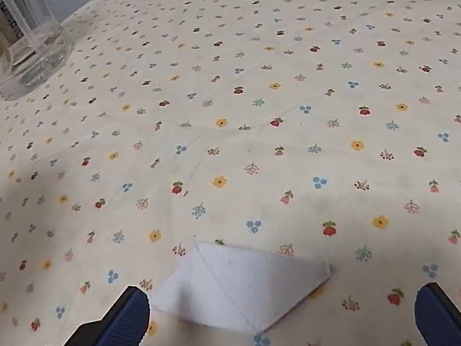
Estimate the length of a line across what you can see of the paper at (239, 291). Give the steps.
True span ≈ 3.7 cm
Edges: (233, 331), (246, 247)
Span in pixels = √((246 - 233)² + (331 - 247)²) = 85 px
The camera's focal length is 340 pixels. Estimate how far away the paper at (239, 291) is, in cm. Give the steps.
Depth = focal length · true span / span in pixels = 340 · 3.7 / 85 = 14.8 cm
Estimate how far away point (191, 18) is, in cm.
32.4
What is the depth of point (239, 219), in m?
0.17
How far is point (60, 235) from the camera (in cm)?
18.4
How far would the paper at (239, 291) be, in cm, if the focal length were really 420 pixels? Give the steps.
Depth = focal length · true span / span in pixels = 420 · 3.7 / 85 = 18.3 cm
